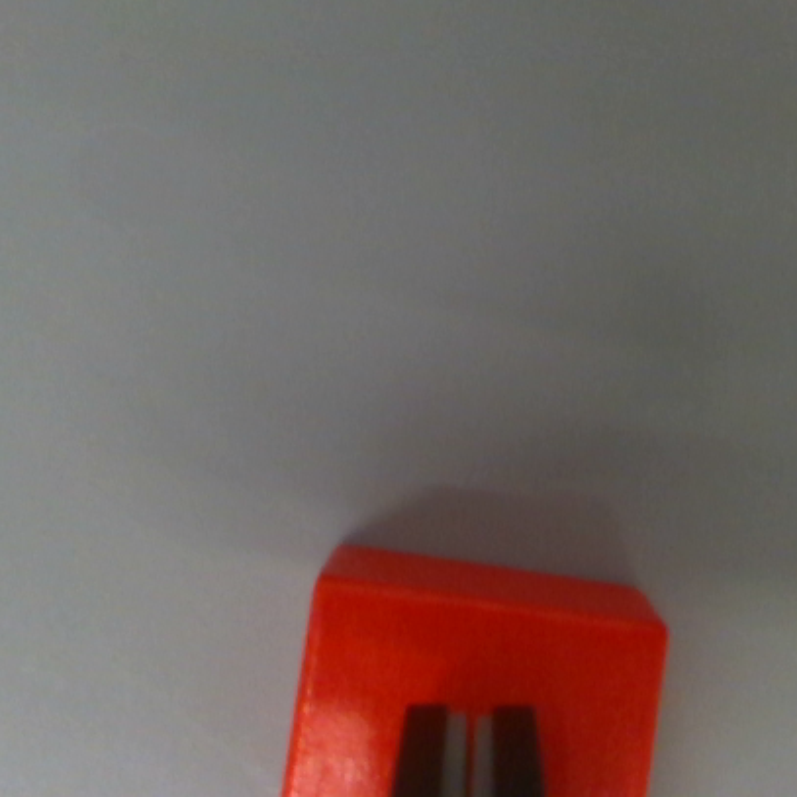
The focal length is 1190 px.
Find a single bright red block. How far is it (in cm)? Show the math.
Position in the image: (476, 670)
Edges: (305, 669), (656, 715)
Apparent span = √((656 − 305)² + (715 − 669)²) = 354 px
True span ≈ 4.3 cm
Depth = focal length × true span ÷ apparent span = 1190 × 4.3 ÷ 354 = 14.5 cm
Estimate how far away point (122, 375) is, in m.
0.165
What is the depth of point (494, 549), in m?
0.166
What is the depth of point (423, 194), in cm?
16.5
